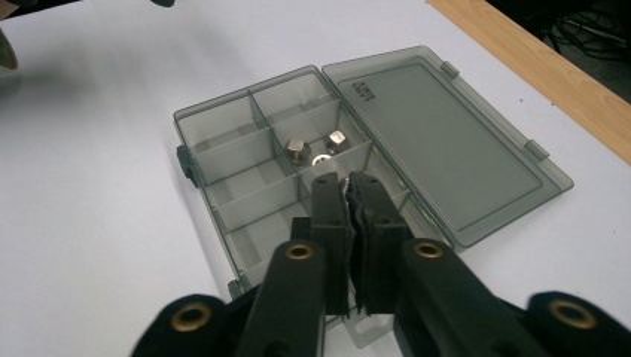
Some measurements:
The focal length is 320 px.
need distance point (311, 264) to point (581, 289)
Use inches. 10.4 in
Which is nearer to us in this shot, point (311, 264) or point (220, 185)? point (311, 264)
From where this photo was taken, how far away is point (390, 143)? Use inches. 11.5 in
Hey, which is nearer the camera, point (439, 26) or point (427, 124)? point (427, 124)
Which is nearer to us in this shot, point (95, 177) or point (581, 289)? point (581, 289)
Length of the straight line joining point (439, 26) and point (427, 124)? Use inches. 6.3 in
